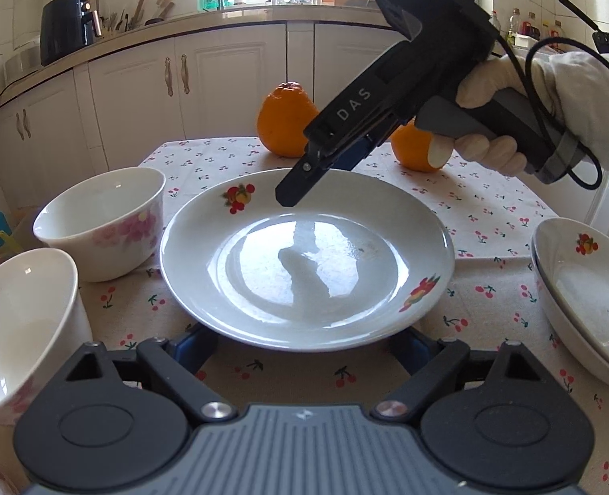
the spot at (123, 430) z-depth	4.6 centimeters
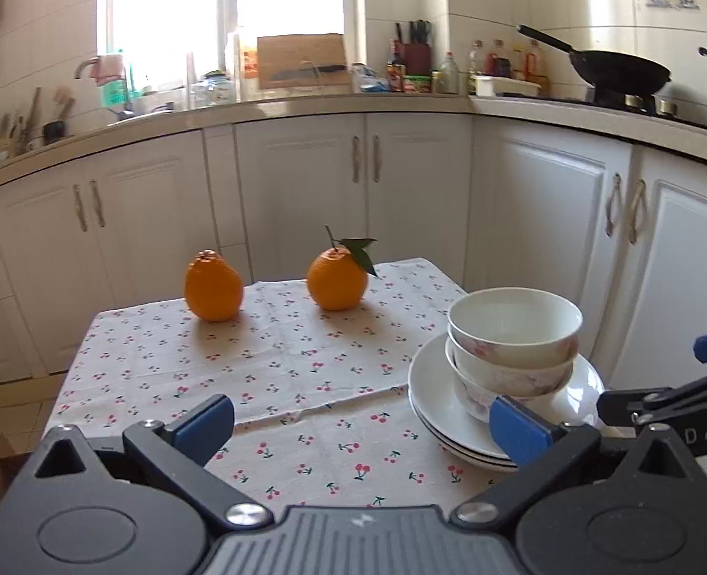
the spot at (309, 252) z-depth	122.9 centimeters
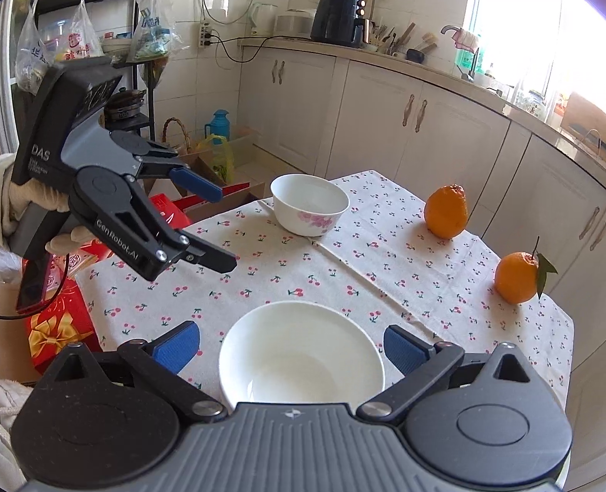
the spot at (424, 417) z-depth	4.8 centimeters
